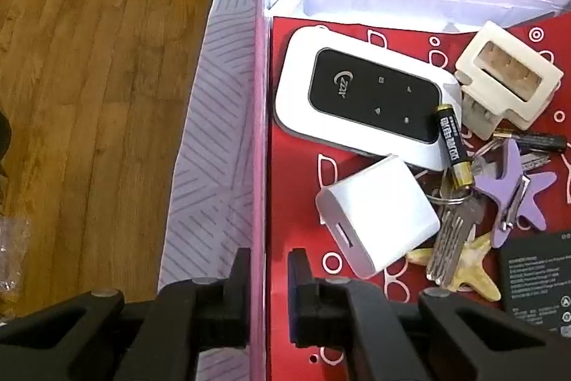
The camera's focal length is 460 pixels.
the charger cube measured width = 1.8 inches.
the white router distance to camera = 8.5 inches.
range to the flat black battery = 7.3 inches.
